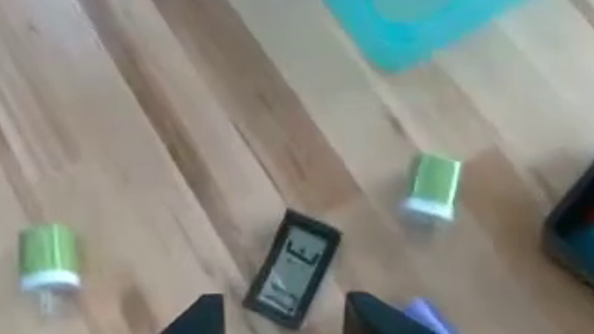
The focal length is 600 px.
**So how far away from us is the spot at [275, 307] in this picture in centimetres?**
33.0

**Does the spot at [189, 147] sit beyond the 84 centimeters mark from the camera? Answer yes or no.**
No

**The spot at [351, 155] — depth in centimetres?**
37.3

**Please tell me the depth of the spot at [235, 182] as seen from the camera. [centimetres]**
36.8

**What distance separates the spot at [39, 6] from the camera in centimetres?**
41.1

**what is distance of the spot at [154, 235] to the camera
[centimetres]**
35.7

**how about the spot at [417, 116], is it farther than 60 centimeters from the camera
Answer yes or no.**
No

